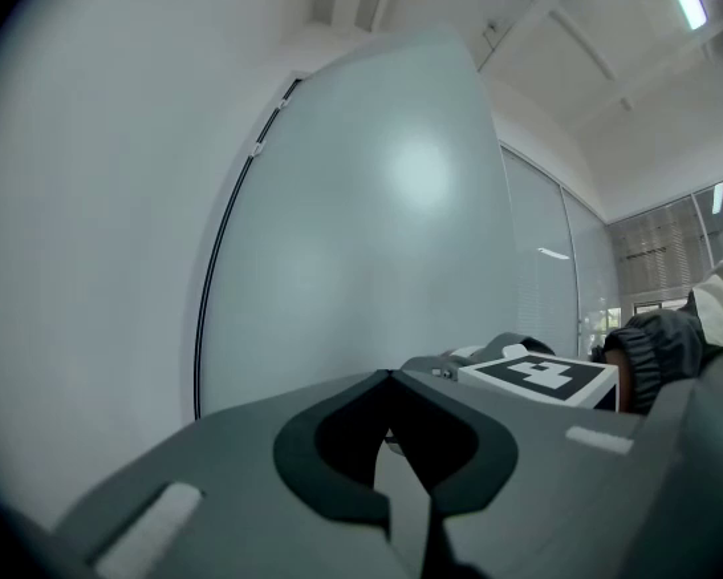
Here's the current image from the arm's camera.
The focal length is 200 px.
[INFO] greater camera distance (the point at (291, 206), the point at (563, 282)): point at (563, 282)
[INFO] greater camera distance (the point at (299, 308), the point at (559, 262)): point at (559, 262)
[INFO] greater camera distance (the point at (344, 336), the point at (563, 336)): point at (563, 336)
